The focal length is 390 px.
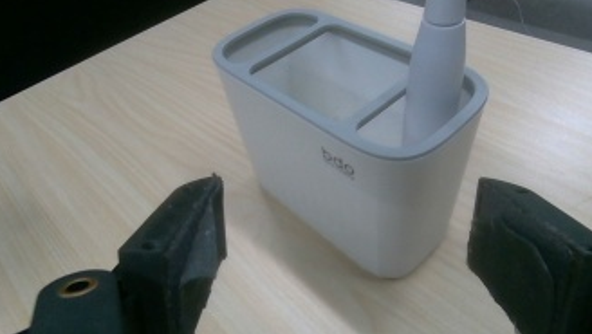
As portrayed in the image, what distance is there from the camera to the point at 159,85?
1.408ft

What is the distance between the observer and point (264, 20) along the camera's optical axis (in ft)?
0.83

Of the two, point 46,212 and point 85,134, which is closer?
point 46,212

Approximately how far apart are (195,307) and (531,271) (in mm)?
66

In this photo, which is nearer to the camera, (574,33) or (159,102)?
(159,102)

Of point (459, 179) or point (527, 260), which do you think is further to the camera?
point (459, 179)

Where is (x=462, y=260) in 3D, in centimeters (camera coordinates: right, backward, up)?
(10.6, -24.3, -5.9)

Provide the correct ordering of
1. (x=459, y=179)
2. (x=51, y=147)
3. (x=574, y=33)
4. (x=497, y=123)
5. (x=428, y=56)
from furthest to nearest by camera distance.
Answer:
1. (x=574, y=33)
2. (x=51, y=147)
3. (x=497, y=123)
4. (x=459, y=179)
5. (x=428, y=56)

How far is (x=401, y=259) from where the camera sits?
219 millimetres

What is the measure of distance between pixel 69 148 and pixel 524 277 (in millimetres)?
396

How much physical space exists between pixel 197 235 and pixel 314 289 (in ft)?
0.58

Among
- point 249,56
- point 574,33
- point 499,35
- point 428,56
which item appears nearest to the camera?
point 428,56

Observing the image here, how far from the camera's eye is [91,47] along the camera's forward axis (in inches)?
33.70

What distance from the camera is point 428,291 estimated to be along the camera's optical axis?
23.2 centimetres

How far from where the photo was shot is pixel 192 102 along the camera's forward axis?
400 millimetres

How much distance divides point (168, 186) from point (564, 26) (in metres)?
1.85

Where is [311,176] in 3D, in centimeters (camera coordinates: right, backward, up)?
(0.9, -21.5, -0.5)

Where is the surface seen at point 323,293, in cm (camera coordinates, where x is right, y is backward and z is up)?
(1.8, -24.1, -7.8)

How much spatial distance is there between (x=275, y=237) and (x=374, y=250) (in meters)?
0.08

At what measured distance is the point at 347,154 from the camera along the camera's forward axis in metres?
0.17

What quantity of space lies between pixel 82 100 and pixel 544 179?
0.44 meters

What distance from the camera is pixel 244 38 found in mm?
247

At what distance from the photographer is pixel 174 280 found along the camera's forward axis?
6.8cm
